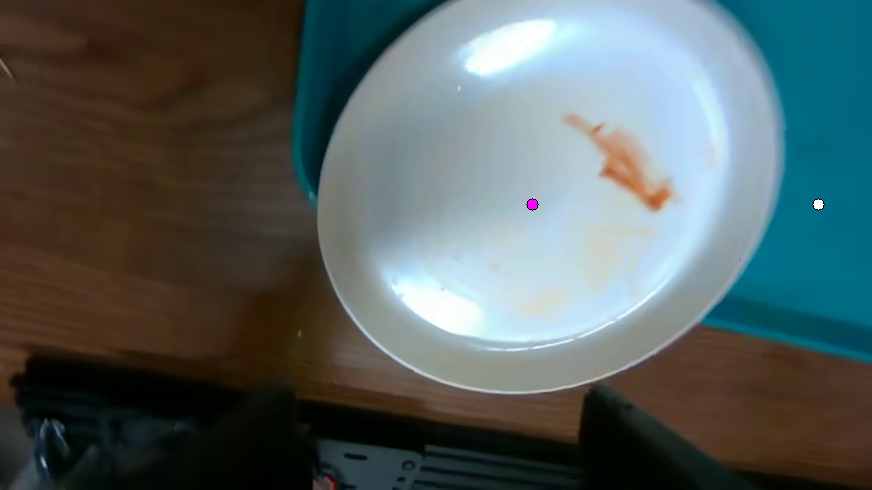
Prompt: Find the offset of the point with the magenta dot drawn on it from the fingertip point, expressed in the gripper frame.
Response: 0.042 meters to the right; 0.003 meters up; 0.113 meters forward

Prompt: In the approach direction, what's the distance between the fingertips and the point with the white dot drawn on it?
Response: 0.125 meters

